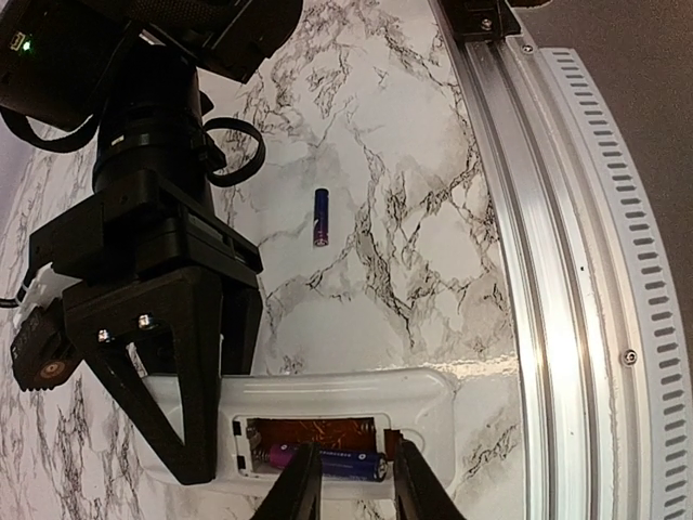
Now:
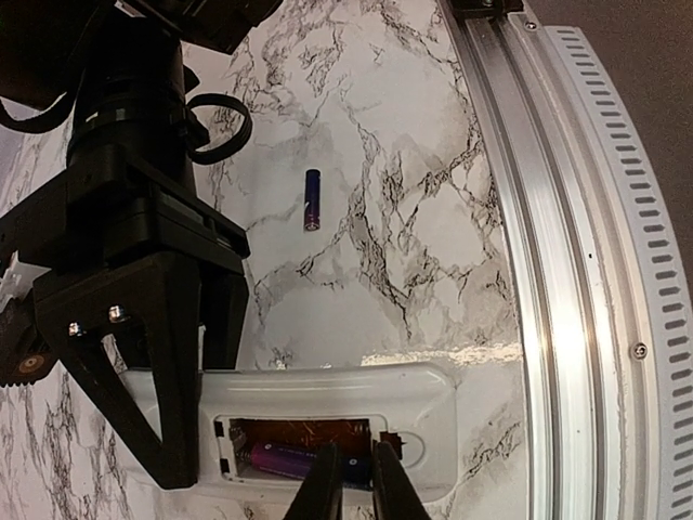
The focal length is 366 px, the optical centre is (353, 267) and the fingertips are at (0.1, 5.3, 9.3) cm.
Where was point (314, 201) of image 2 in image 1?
[323, 218]
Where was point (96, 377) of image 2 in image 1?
[123, 381]
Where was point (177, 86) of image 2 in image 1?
[195, 112]
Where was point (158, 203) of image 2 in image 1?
[186, 223]
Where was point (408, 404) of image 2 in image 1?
[410, 404]
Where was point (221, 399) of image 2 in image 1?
[239, 401]
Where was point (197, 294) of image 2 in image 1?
[219, 305]
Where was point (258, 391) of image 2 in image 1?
[273, 393]
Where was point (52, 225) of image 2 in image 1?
[89, 241]
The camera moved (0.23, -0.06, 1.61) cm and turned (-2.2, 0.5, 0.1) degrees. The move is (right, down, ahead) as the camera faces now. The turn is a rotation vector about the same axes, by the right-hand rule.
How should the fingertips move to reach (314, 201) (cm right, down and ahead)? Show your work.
In image 1: (323, 218)
Lens distortion: small
Corrected for the turn = (323, 218) rotated by (2.2, -0.5, -0.1) degrees = (319, 204)
Shift in x = 319 − 314 = 5 px, too small to triangulate
Estimated depth ≈ 24.0 cm
Right of the camera = (x − centre x) × depth ÷ focal length = (314 − 353) × 24.0 ÷ 366 = -2.6 cm
Down from the camera = (y − centre y) × depth ÷ focal length = (201 − 267) × 24.0 ÷ 366 = -4.3 cm
From the fingertips = (right, down, depth) − fingertips = (-2.6, -4.3, 24.0) − (0.1, 5.3, 9.3) = (-2.7, -9.6, 14.7) cm
Between the fingers? no
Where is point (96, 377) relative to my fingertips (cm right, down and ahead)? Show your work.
In image 1: (123, 381)
Lens distortion: too large to triangulate
Estimated depth ≈ 10.0 cm
Right of the camera ≈ -8.7 cm
Down from the camera ≈ 3.7 cm
From the fingertips = (right, down, depth) − fingertips = (-8.7, 3.7, 10.0) − (0.1, 5.3, 9.3) = (-8.8, -1.6, 0.7) cm
Between the fingers? no
